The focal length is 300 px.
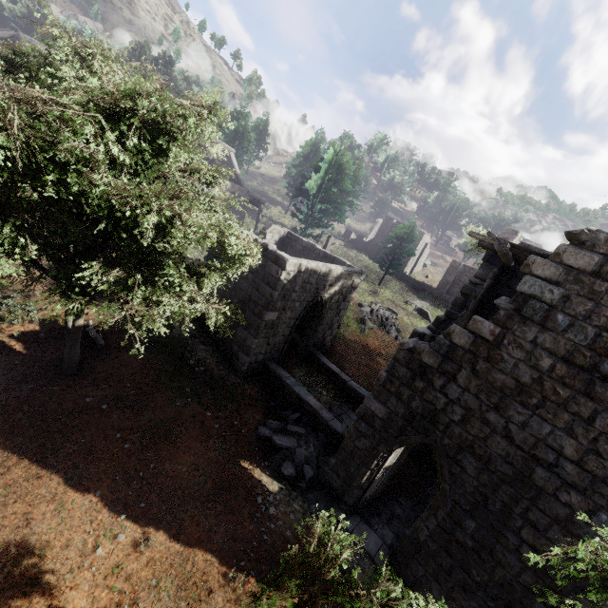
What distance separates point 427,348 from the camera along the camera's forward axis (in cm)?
767

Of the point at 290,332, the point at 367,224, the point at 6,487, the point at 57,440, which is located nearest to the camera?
the point at 6,487

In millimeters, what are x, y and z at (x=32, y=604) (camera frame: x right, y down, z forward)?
(-4600, 5100, 5156)

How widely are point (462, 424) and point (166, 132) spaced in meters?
9.24

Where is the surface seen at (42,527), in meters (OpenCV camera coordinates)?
(-5.11, 4.37, 5.94)

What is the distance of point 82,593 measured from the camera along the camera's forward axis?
5543 mm

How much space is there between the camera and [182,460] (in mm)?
8219

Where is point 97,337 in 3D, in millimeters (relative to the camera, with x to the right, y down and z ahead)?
(-6861, 1120, 10094)

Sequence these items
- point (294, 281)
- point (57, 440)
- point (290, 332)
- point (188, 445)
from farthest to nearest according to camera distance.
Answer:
point (290, 332) → point (294, 281) → point (188, 445) → point (57, 440)

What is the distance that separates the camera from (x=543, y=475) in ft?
20.4

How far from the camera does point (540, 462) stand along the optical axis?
20.8 ft

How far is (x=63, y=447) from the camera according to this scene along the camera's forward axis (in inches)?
286

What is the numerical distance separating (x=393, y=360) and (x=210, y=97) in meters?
7.84

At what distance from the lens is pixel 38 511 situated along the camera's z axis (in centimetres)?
613

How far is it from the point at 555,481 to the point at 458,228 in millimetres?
76759

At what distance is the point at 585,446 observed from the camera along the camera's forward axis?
590 cm

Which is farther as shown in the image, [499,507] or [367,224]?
[367,224]

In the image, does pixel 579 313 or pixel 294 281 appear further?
pixel 294 281

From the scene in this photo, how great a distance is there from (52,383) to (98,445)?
248cm

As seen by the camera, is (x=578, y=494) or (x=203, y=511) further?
(x=203, y=511)

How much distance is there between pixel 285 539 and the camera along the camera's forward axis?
7.79m

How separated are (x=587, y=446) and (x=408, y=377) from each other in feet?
11.6

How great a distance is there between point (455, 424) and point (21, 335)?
13221mm
